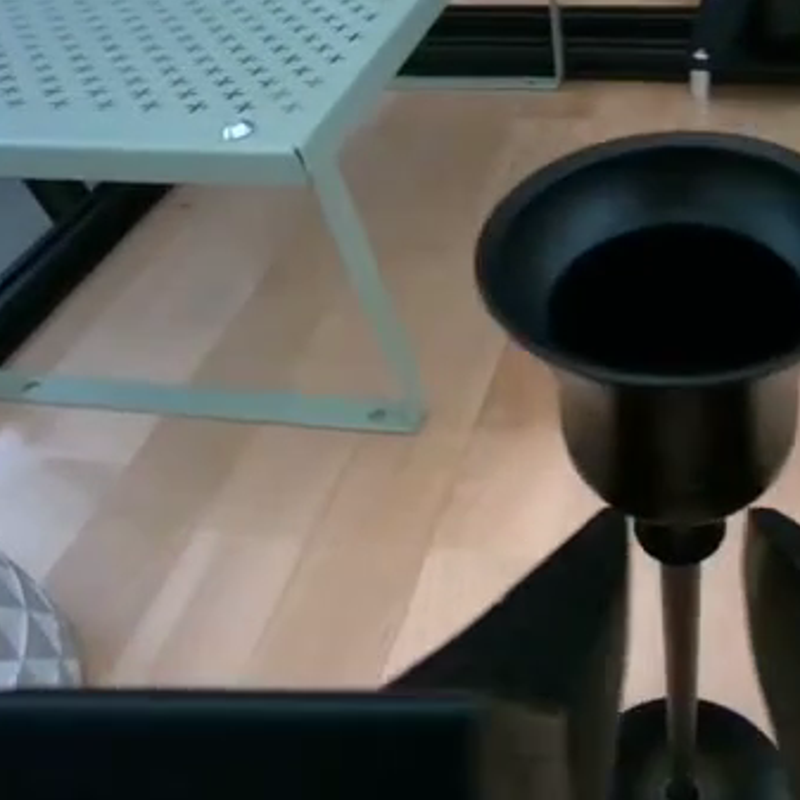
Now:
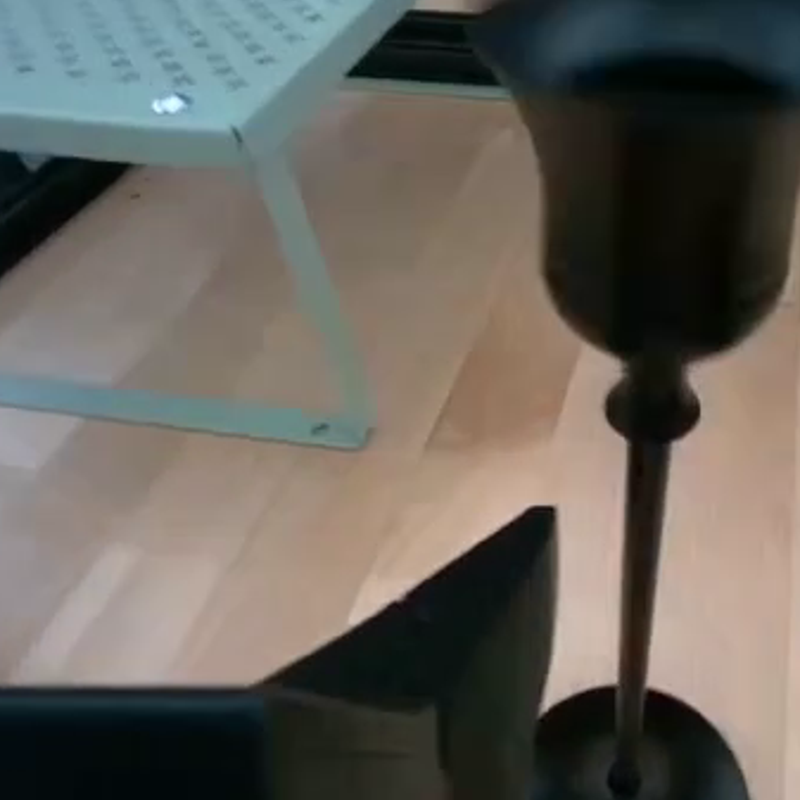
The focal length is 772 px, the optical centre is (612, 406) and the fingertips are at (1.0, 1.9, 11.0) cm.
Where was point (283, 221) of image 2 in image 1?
[340, 230]
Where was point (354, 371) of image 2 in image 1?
[406, 359]
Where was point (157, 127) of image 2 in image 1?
[225, 152]
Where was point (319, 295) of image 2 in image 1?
[371, 294]
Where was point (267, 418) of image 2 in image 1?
[326, 408]
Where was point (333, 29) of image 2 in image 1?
[373, 46]
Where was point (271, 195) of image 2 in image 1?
[328, 207]
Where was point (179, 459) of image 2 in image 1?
[250, 449]
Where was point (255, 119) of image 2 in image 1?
[313, 139]
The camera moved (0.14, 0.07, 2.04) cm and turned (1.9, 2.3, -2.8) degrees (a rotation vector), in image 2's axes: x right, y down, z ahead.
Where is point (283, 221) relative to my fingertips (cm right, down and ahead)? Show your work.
Match in image 1: (340, 230)
Lens distortion: small
With the camera's turn undone = (340, 230) rotated by (-1.9, -2.3, 2.8) degrees = (315, 240)
Parallax in x = 315 − 283 = 32 px
Pixels from centre = 315 − 612 = -297 px
Depth = (focal length × move right − pixels from centre × move ahead) ÷ parallax = (772 × 0.14 − (-297) × 2.04) ÷ 32 = (108.08 − (-605.88)) ÷ 32 = 713.96 ÷ 32 = 22.3 cm
Right of the camera = (x − centre x) × depth ÷ focal length = (283 − 612) × 22.3 ÷ 772 = -9.5 cm
Down from the camera = (y − centre y) × depth ÷ focal length = (221 − 406) × 22.3 ÷ 772 = -5.3 cm
From the fingertips = (right, down, depth) − fingertips = (-9.5, -5.3, 22.3) − (1.0, 1.9, 11.0) = (-10.5, -7.2, 11.3) cm
Between the fingers? no
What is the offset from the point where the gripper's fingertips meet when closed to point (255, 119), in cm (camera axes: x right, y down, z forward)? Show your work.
Match in image 1: (313, 139)
Lens distortion: small
With the camera's turn undone = (313, 139) rotated by (-1.9, -2.3, 2.8) degrees = (293, 148)
Parallax in x = 293 − 255 = 38 px
Pixels from centre = 293 − 612 = -319 px
Depth = (focal length × move right − pixels from centre × move ahead) ÷ parallax = (772 × 0.14 − (-319) × 2.04) ÷ 38 = (108.08 − (-650.76)) ÷ 38 = 758.84 ÷ 38 = 20.0 cm
Right of the camera ≈ -9.4 cm
Down from the camera ≈ -7.5 cm
From the fingertips = (right, down, depth) − fingertips = (-9.4, -7.5, 20.0) − (1.0, 1.9, 11.0) = (-10.4, -9.4, 9.0) cm
Between the fingers? no
